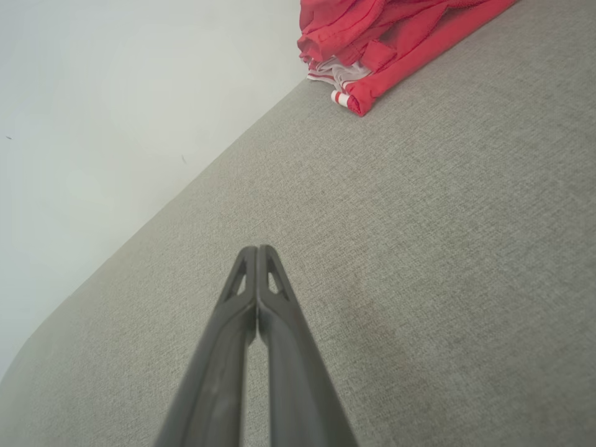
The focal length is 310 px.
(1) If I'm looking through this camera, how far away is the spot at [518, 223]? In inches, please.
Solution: 6.0
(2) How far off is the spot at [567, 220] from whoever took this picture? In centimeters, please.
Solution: 14.3
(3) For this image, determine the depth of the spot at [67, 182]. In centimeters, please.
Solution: 57.5
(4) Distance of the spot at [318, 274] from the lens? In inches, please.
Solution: 7.7
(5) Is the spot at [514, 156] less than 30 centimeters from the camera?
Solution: Yes
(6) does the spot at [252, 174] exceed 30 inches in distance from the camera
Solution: No
